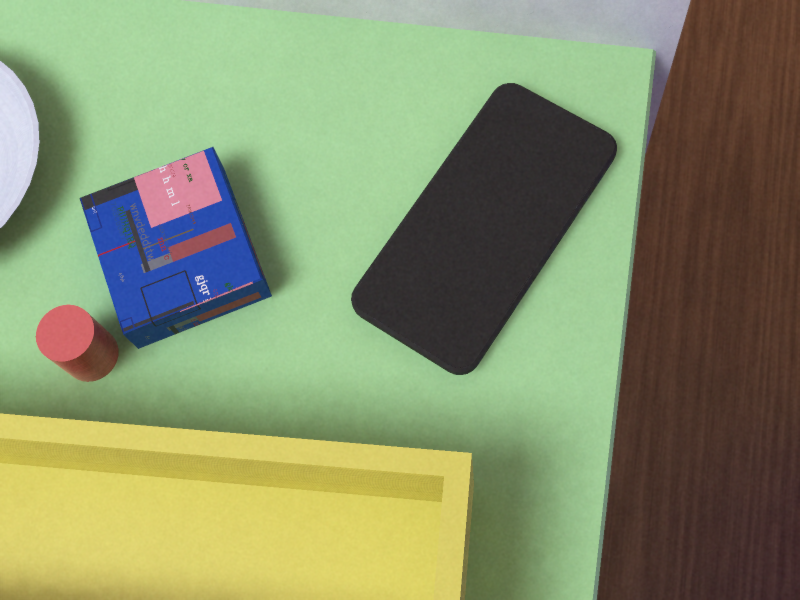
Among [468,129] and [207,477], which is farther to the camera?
[468,129]

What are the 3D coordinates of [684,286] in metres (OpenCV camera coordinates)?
(0.320, -0.015, 1.269)

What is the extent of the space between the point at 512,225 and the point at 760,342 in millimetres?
755

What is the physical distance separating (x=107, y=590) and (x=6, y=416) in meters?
0.103

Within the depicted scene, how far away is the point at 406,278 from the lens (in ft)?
1.862

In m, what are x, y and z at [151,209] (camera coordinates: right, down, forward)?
(-0.126, -0.046, 0.570)

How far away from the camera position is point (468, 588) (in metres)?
0.524

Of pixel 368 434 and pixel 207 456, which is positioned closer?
pixel 207 456

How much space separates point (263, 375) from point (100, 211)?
11.8 cm

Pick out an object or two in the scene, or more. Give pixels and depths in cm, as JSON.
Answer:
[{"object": "cylinder", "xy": [77, 343], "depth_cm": 53.8}, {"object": "box", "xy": [174, 248], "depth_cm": 56.2}]

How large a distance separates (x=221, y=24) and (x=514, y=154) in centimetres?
18.5

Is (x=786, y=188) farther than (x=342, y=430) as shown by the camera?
Yes

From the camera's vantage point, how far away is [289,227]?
0.590 metres

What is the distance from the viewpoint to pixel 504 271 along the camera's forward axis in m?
0.565

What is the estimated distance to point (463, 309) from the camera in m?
0.560

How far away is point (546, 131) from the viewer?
1.930ft

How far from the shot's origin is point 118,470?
0.542m

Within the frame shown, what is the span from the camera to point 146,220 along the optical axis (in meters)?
0.568
